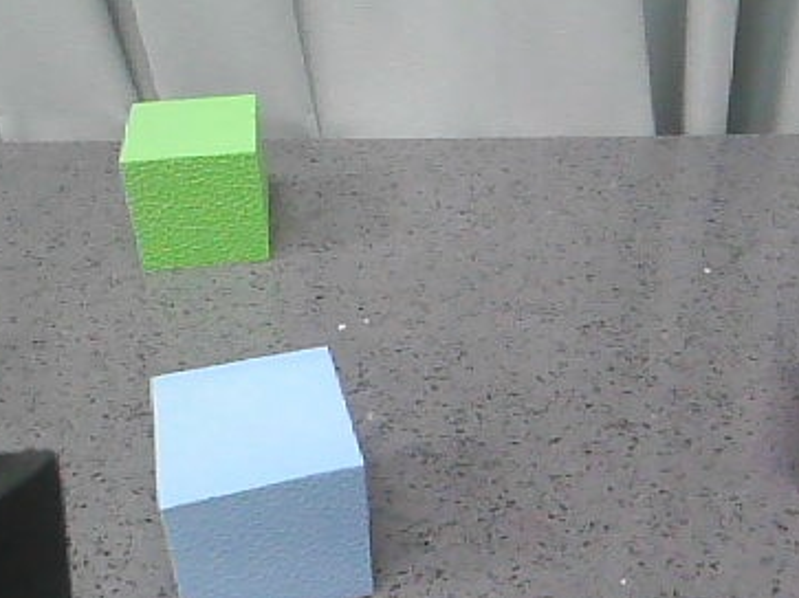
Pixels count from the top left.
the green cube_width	6 cm
